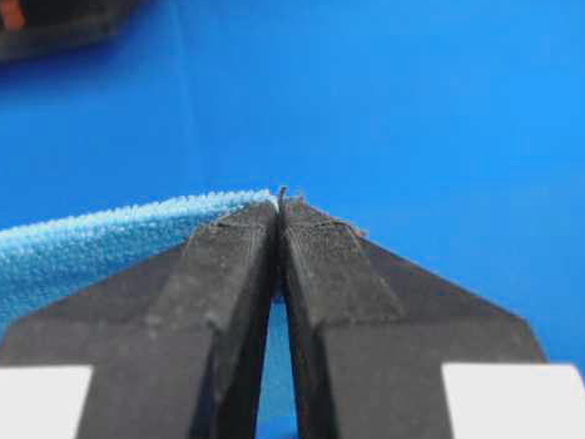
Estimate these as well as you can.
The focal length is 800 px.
**what depth is pixel (385, 339) at
No need to be exact.**
9 cm.

**Which one's nearer, pixel (178, 230) or pixel (140, 380)?**
Pixel (140, 380).

**how far pixel (140, 380) from pixel (178, 230)
No need to be exact.**
8 cm.

**Give me the range from the camera to pixel (162, 33). No need to be exact.**
34 cm.

**I'm wondering how far pixel (385, 339) is from pixel (162, 33). No need to be exact.**
28 cm.

**Which of pixel (143, 417) and pixel (219, 261) is the camera farther from?**
Pixel (219, 261).

**Estimate the distance from the camera to pixel (407, 108). No need to be exact.**
32 cm.

